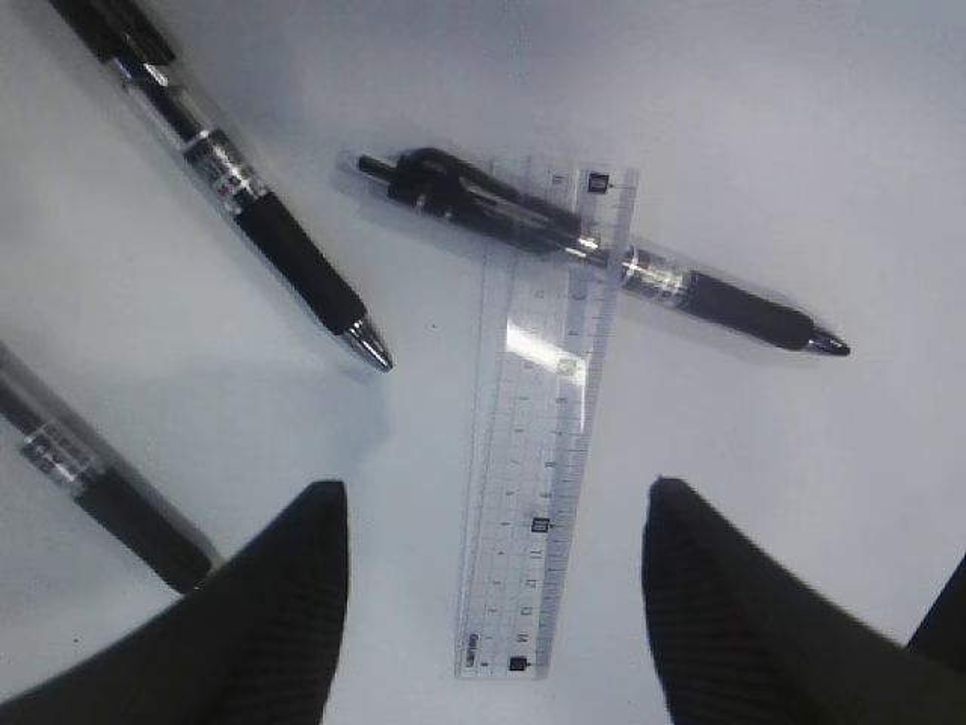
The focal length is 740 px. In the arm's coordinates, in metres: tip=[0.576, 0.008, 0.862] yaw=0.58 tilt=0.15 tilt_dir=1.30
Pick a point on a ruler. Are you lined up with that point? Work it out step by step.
Ruler: pixel (547, 455)
Spot straight below the gripper: (457, 367)
Offset right in the image ≈ 0.026 m
Offset up in the image ≈ -0.026 m
Image right, in the arm's axes = (cos(yaw), sin(yaw)) = (cos(0.58), sin(0.58)) = (0.836, 0.548)
Image up, in the arm's axes = (-sin(yaw), cos(yaw)) = (-0.548, 0.836)
Move = offset right * image right + offset up * image up = 0.026 * (0.836, 0.548) + (-0.026) * (-0.548, 0.836) = (0.036, -0.007) m
New position = tip + move = (0.576, 0.008) + (0.036, -0.007) = (0.612, 0.001) m
Distance to move = sqrt(0.036^2 + (-0.007)^2) = 0.037 m
Lined up (within 0.02 m)? 0.037 >= 0.02, so no
